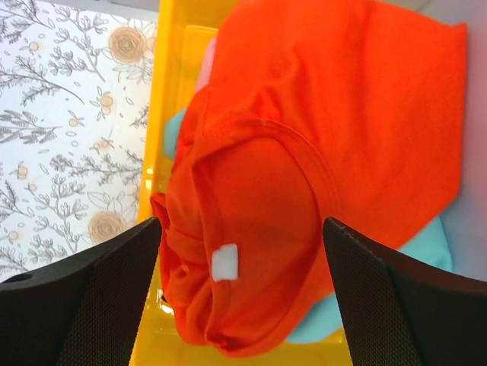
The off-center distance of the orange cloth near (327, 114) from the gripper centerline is 54 mm to the right.
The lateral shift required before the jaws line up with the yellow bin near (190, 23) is 55 mm to the left.
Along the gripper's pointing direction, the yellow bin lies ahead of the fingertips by 245 mm.
